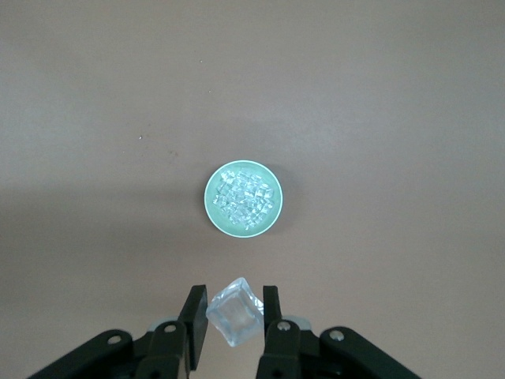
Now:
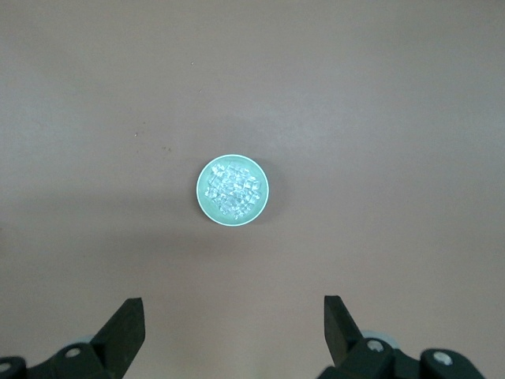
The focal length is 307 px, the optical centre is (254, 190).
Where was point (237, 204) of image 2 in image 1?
[248, 214]
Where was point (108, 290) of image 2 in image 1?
[110, 301]
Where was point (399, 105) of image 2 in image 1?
[426, 107]
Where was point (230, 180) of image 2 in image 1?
[240, 187]
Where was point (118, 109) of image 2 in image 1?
[122, 110]
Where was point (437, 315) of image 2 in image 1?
[464, 336]
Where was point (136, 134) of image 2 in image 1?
[140, 137]
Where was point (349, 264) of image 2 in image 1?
[368, 279]
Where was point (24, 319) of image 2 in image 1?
[22, 330]
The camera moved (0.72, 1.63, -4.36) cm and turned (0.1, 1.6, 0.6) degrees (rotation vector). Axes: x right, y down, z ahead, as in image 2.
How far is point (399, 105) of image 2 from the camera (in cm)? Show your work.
Same point in image 1: (426, 107)
Lens distortion: small
Corrected for the turn = (426, 107) rotated by (-0.1, -1.6, -0.6) degrees = (414, 107)
Parallax in x = 414 - 399 = 15 px
Pixels from centre = 414 - 254 = 160 px
Depth = (focal length · move right - pixels from centre · move ahead) / parallax = (307 · 0.72 - 160 · (-4.36)) / 15 = (221.04 - (-697.6)) / 15 = 918.64 / 15 = 61.2 cm
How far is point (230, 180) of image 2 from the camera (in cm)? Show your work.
Same point in image 1: (240, 187)
Lens distortion: small
Corrected for the turn = (240, 187) rotated by (-0.1, -1.6, -0.6) degrees = (231, 188)
Parallax in y = 188 - 180 = 8 px, too small to triangulate
Depth by eye ≈ 59.7 cm
